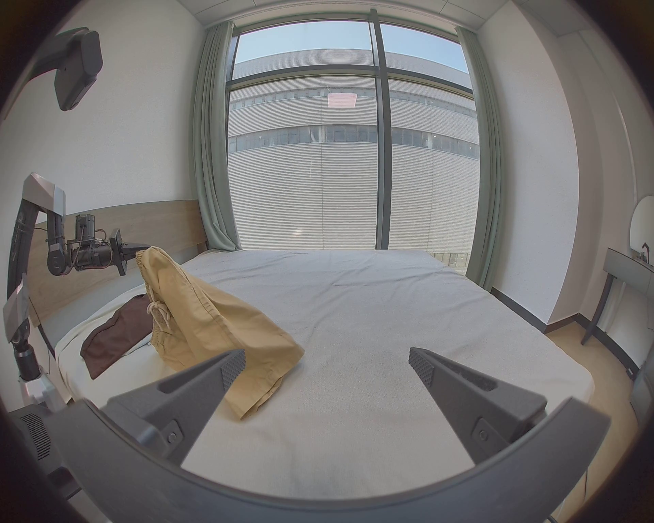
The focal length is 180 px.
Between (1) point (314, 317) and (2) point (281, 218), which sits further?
(2) point (281, 218)

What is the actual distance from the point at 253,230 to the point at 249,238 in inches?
3.23

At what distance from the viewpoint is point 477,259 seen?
1.300 meters

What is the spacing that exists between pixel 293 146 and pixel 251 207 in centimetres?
64.8

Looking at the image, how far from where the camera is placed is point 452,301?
2.046ft

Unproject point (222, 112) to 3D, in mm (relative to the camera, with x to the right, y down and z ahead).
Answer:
(-890, -1280, 1088)

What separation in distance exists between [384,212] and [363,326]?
108.9 cm

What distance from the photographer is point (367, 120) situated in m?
1.258

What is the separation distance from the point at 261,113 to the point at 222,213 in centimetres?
97.1

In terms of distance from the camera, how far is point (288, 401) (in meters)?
0.296

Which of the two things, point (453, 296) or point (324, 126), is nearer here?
point (453, 296)

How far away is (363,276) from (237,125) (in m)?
1.696

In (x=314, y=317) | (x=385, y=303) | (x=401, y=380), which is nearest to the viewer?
(x=401, y=380)

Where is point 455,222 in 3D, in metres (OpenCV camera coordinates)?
(1.184, -0.364, 1.368)

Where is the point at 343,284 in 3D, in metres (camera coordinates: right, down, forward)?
(0.081, 0.105, 0.822)

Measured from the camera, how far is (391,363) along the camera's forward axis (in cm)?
37.7

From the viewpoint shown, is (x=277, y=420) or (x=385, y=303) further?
(x=385, y=303)

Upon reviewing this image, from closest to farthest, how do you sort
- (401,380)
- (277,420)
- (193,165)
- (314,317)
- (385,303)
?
(277,420) < (401,380) < (314,317) < (385,303) < (193,165)

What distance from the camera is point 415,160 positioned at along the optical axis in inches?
49.12

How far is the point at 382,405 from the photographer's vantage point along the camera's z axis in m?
0.278

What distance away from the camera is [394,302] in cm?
64.7

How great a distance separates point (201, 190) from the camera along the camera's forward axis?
1237 mm

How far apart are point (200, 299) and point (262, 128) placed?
1607mm
